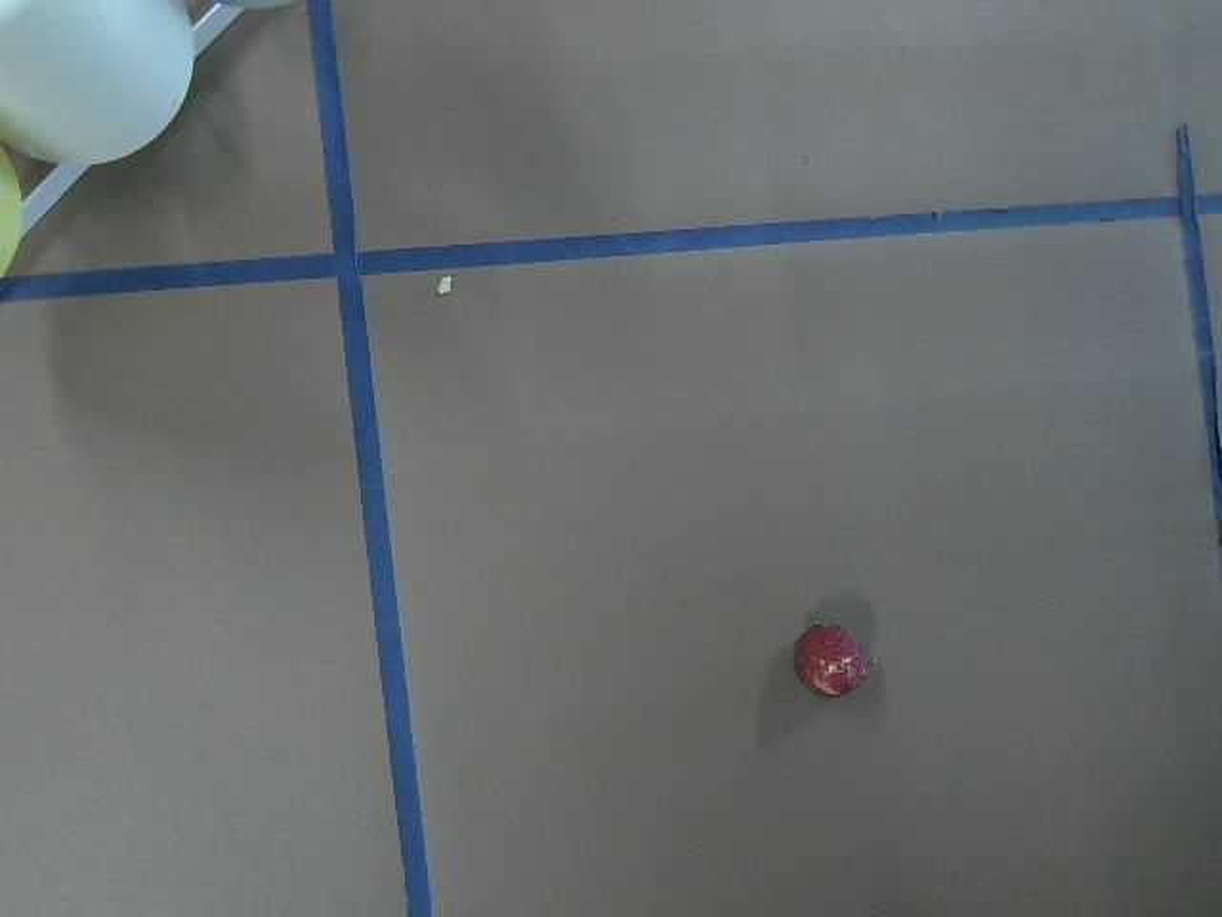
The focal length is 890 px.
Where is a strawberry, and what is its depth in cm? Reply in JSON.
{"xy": [833, 663], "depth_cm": 37.1}
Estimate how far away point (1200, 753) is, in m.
0.432
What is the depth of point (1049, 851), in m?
0.418
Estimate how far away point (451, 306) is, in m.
0.376
